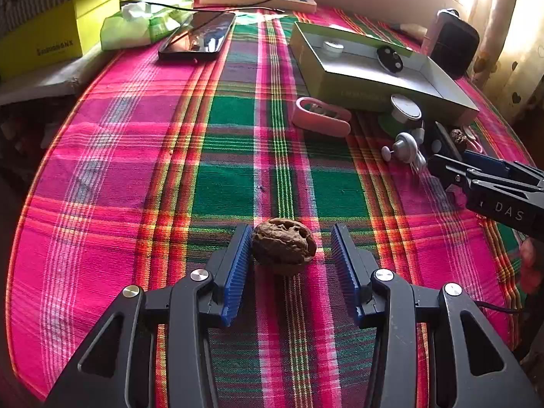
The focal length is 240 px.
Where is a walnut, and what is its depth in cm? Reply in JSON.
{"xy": [283, 245], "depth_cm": 10.1}
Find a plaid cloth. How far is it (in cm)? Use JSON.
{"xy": [138, 177], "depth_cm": 13.2}
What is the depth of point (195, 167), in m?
0.15
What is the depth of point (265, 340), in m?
0.09
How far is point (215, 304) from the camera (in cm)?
6.7
